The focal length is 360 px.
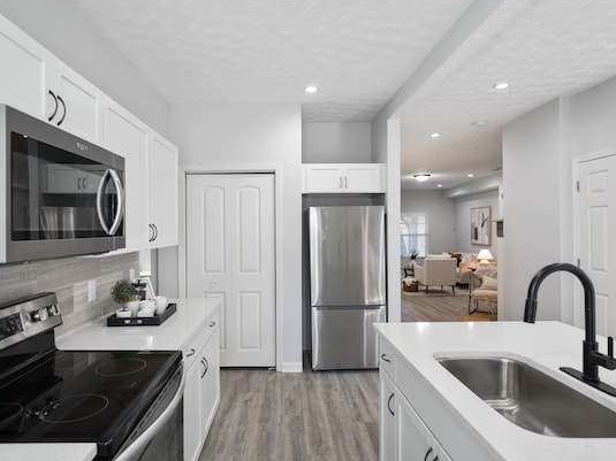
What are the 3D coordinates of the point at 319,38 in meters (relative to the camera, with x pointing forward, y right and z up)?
(2.31, 0.07, 1.22)

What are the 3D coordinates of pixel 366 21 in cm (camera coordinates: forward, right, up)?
(213, 34, 122)

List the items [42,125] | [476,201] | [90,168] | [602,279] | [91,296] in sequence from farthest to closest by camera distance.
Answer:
[476,201]
[602,279]
[91,296]
[90,168]
[42,125]

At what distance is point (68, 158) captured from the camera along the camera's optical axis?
47.4 inches

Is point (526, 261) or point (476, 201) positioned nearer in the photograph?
point (526, 261)

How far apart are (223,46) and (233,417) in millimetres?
2593

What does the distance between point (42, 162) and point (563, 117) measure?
13.5 feet

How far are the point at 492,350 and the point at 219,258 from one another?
2494 mm

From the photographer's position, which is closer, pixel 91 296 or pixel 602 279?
pixel 91 296

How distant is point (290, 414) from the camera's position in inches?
105

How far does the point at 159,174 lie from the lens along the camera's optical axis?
96.2 inches

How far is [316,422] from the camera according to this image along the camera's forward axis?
8.48ft

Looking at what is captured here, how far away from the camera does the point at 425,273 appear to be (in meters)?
8.34

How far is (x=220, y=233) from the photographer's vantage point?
3.44 metres

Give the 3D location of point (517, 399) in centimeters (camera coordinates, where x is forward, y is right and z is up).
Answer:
(152, 84, -68)

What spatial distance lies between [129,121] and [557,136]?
371 centimetres

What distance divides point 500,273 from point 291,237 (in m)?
2.81

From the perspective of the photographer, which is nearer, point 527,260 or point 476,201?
point 527,260

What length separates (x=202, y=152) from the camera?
342 centimetres

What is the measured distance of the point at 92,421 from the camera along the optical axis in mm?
992

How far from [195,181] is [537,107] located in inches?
138

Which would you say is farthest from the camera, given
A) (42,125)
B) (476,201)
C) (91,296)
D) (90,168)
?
(476,201)

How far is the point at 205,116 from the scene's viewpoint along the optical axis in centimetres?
343
